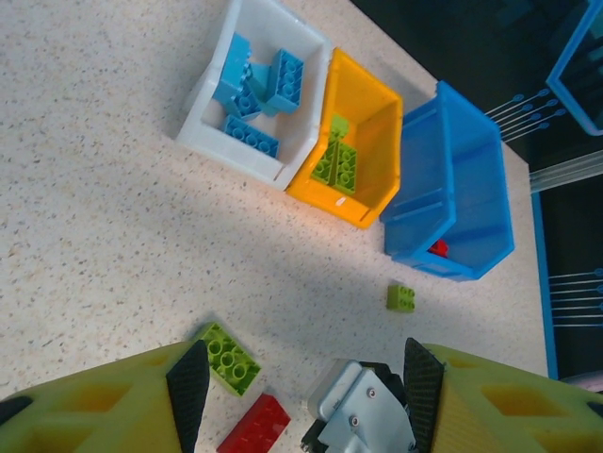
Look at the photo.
[request] Q: lateral offset of the blue bin near (450, 198) from the end effector's fingertips. Roughly is fine.
[reply] 17 cm right.
[request] Give the straight-line distance between the green brick near (400, 296) and the tool tip. Roughly is fine.
[reply] About 41 cm.
[request] From the camera's perspective on the wrist, up or down to point at the light blue lego near (284, 94)?
[reply] Up.
[request] how far ahead along the gripper direction is the white container near (270, 27)
Roughly is fine.
[reply] About 39 cm.
[request] Determine the axial distance between the fingertips and the blue bin near (450, 198). Roughly is fine.
[reply] About 34 cm.
[request] How far forward is the light blue lego near (284, 94), measured from the fingertips along where the gripper points? Roughly is fine.
[reply] About 34 cm.
[request] Relative to the claw's center line in the wrist camera, how far up or down is the white container near (270, 27)? Roughly is fine.
[reply] 8 cm up.
